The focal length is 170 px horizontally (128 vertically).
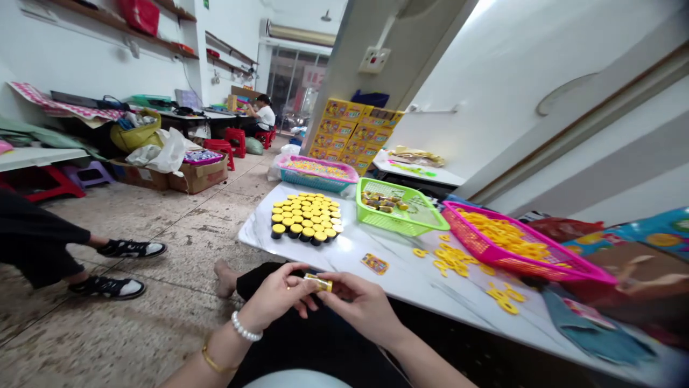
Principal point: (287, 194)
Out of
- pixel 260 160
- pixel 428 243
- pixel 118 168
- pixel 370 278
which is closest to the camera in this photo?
pixel 370 278

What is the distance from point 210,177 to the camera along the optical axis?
1632 mm

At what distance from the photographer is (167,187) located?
1.571 meters

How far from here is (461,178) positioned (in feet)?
5.077

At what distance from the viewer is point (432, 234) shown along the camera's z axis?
600mm

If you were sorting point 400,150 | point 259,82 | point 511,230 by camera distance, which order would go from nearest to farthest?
point 511,230 < point 400,150 < point 259,82

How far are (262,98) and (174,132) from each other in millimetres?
2349

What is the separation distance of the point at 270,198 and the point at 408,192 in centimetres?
61.2

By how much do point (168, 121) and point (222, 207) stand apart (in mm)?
1423

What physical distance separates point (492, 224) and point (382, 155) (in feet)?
3.252

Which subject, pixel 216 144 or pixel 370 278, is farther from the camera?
pixel 216 144

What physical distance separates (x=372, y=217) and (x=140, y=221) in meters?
1.549

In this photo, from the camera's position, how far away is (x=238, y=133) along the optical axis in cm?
239.5

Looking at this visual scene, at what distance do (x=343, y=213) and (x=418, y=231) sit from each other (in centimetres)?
25.1

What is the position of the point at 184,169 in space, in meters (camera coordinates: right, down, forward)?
(-0.864, -0.277, 1.417)

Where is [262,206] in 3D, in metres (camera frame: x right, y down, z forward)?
(-0.080, 0.055, 0.551)

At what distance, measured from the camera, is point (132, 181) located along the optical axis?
1.529 metres

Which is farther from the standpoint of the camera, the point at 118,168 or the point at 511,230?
the point at 118,168

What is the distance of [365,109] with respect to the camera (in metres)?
0.720

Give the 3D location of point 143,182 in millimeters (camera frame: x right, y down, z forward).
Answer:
(-1304, -141, 1523)

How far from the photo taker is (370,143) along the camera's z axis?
79.8cm

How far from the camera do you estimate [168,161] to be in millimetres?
1229

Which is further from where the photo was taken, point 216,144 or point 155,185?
point 216,144
